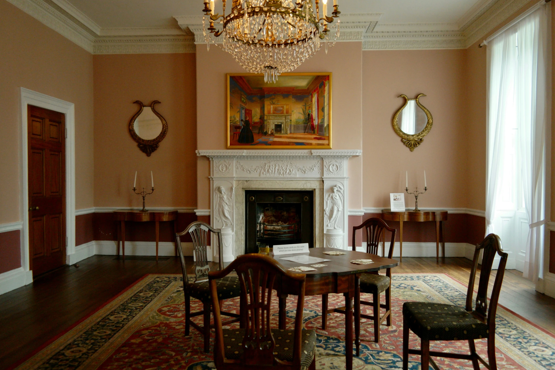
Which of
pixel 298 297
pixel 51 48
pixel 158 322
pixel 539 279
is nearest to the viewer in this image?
pixel 298 297

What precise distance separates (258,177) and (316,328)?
3.06 m

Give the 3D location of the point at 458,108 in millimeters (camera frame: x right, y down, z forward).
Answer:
(3011, -1271, 6126)

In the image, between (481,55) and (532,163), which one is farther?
(481,55)

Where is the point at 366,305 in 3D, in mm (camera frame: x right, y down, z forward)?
(905, 1236, 3760)

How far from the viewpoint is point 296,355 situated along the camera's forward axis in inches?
70.6

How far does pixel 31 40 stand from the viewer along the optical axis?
484cm

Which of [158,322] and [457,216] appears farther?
[457,216]

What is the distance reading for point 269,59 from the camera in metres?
3.45

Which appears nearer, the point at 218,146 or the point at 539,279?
the point at 539,279

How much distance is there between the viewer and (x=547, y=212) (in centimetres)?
411

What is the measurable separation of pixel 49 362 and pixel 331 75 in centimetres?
503

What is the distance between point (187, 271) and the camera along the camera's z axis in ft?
17.1

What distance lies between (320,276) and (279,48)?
6.80ft

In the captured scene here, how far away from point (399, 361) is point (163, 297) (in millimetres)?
2572

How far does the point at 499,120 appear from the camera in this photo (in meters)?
5.02

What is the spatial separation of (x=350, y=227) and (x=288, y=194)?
1144mm

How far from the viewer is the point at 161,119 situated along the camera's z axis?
6.27 meters

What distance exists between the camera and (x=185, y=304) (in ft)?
9.90

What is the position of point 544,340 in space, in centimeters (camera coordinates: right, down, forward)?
(213, 124, 293)

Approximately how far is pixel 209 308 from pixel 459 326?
170 cm

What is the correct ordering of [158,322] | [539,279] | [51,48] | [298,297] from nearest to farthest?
[298,297], [158,322], [539,279], [51,48]

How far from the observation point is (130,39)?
625cm
